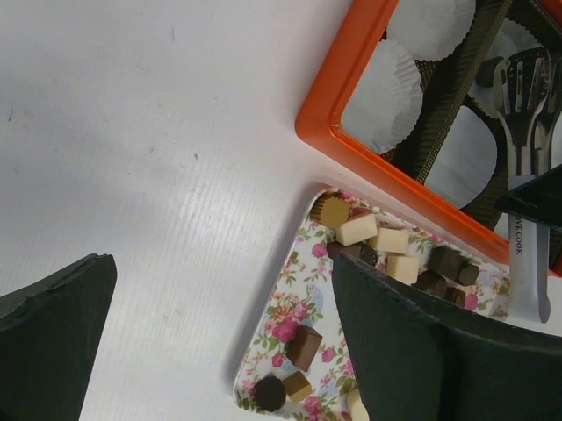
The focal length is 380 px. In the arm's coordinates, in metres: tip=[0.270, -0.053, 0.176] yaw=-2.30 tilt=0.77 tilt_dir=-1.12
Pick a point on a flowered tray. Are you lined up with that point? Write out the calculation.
Flowered tray: pixel (300, 304)
Going straight down, the gripper lands at: (152, 204)
Gap right in the picture ≈ 0.131 m
Gap up in the picture ≈ -0.099 m
Picture right, in the arm's axes = (cos(yaw), sin(yaw)) = (cos(-2.30), sin(-2.30)) = (-0.666, -0.746)
Picture up, in the arm's axes = (-sin(yaw), cos(yaw)) = (0.746, -0.666)
Move = gap right × picture right + gap up × picture up = 0.131 × (-0.666, -0.746) + (-0.099) × (0.746, -0.666) = (-0.161, -0.032) m
New position = tip + move = (0.270, -0.053) + (-0.161, -0.032) = (0.109, -0.085) m
Distance to move = √((-0.161)² + (-0.032)²) = 0.164 m
Lined up (within 0.02 m)? 0.164 ≥ 0.02, so no
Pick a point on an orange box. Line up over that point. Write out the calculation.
Orange box: pixel (319, 127)
Going straight down, the gripper lands at: (152, 204)
Gap right in the picture ≈ 0.122 m
Gap up in the picture ≈ 0.059 m
Picture right, in the arm's axes = (cos(yaw), sin(yaw)) = (cos(-2.30), sin(-2.30)) = (-0.666, -0.746)
Picture up, in the arm's axes = (-sin(yaw), cos(yaw)) = (0.746, -0.666)
Move = gap right × picture right + gap up × picture up = 0.122 × (-0.666, -0.746) + 0.059 × (0.746, -0.666) = (-0.037, -0.130) m
New position = tip + move = (0.270, -0.053) + (-0.037, -0.130) = (0.233, -0.183) m
Distance to move = √((-0.037)² + (-0.130)²) = 0.135 m
Lined up before the move (within 0.02 m)? 0.135 ≥ 0.02, so no
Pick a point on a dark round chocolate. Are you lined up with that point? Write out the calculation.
Dark round chocolate: pixel (270, 395)
Going straight down, the gripper lands at: (152, 204)
Gap right in the picture ≈ 0.096 m
Gap up in the picture ≈ -0.176 m
Picture right, in the arm's axes = (cos(yaw), sin(yaw)) = (cos(-2.30), sin(-2.30)) = (-0.666, -0.746)
Picture up, in the arm's axes = (-sin(yaw), cos(yaw)) = (0.746, -0.666)
Move = gap right × picture right + gap up × picture up = 0.096 × (-0.666, -0.746) + (-0.176) × (0.746, -0.666) = (-0.195, 0.046) m
New position = tip + move = (0.270, -0.053) + (-0.195, 0.046) = (0.075, -0.007) m
Distance to move = √((-0.195)² + 0.046²) = 0.200 m
Lined up (within 0.02 m)? 0.200 ≥ 0.02, so no
